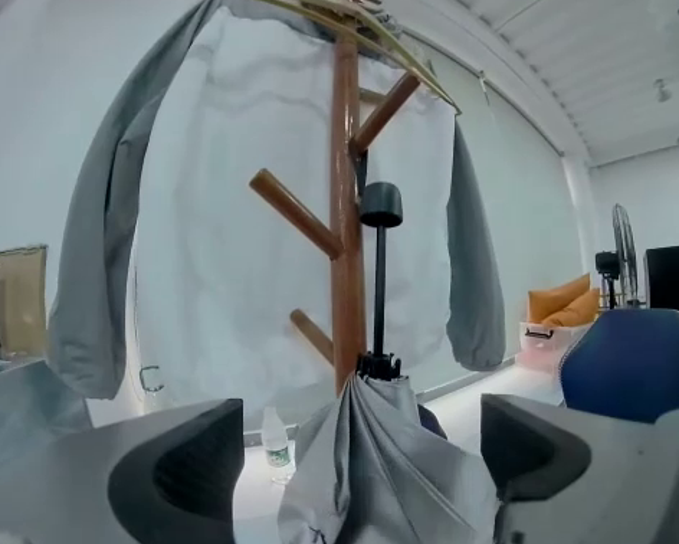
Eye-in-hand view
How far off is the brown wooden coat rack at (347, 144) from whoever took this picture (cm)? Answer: 20.6 cm
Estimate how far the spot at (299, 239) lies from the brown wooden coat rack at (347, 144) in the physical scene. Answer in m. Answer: 0.113 m
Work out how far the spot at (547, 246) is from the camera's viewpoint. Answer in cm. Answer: 120.2 cm
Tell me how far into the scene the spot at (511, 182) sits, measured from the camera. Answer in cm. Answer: 111.4 cm
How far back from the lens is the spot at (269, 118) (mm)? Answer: 234 mm
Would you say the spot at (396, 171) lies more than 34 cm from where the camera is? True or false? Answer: false
